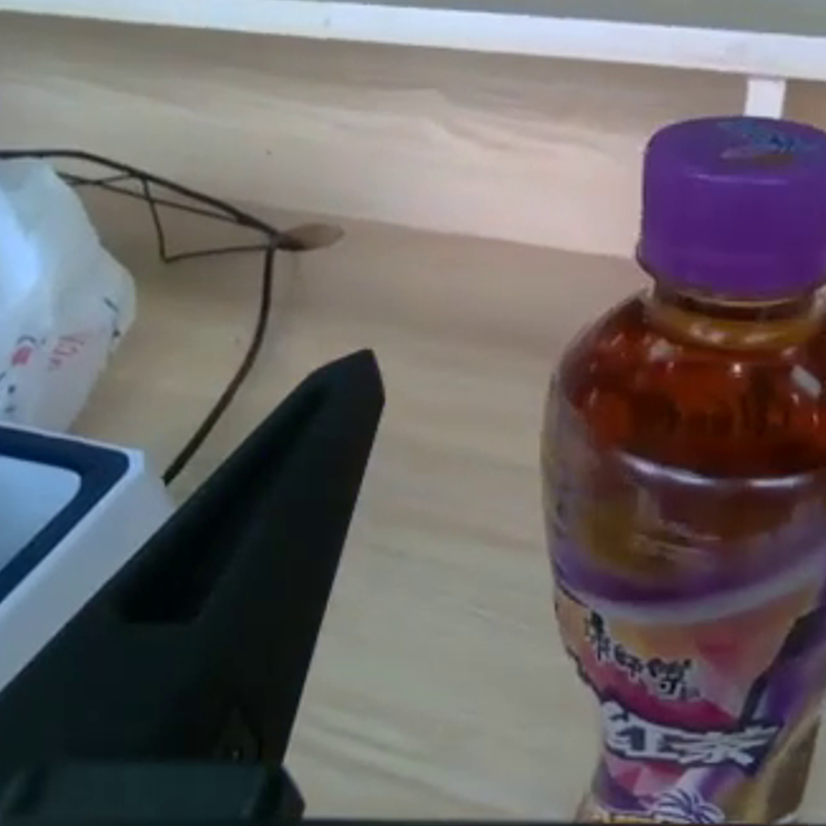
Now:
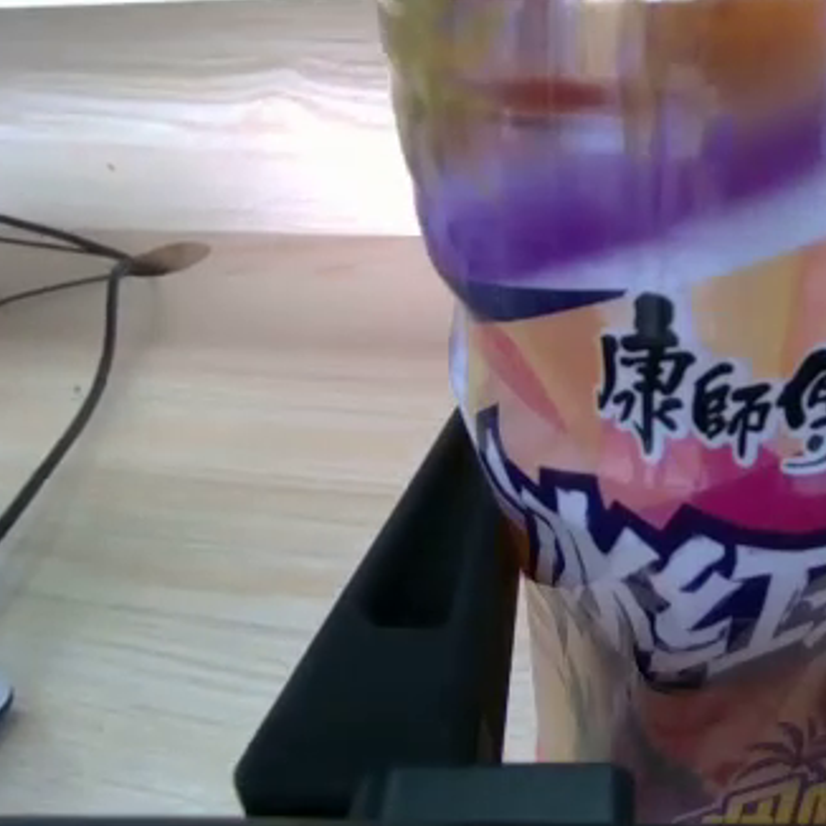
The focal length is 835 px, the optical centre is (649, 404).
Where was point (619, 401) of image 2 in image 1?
moved
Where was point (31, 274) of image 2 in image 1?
[198, 238]
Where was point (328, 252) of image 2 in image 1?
[446, 247]
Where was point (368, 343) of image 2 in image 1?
[479, 333]
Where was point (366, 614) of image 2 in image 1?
on the gripper
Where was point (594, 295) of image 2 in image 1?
moved
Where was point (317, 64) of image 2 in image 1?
[461, 89]
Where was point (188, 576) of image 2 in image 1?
hidden
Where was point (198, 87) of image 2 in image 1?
[357, 96]
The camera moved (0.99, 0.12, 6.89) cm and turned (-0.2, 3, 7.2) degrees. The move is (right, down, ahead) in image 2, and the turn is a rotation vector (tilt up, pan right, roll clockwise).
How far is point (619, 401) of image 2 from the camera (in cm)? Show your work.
Match in image 1: it moved, so can't triangulate
Depth by eye: about 7.1 cm
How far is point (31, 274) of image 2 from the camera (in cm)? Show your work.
Match in image 1: (198, 238)
Lens distortion: small
With the camera's turn undone = (198, 238) rotated by (0.2, -3, -7.2) degrees = (121, 292)
Disparity in x = 121 - 31 = 90 px
Pixels from centre = 121 - 649 = -528 px
Depth = (focal length * move right - pixels from centre * move ahead) / disparity = (835 * 0.99 - (-528) * 6.89) / 90 = (826.65 - (-3637.92)) / 90 = 4464.57 / 90 = 49.6 cm
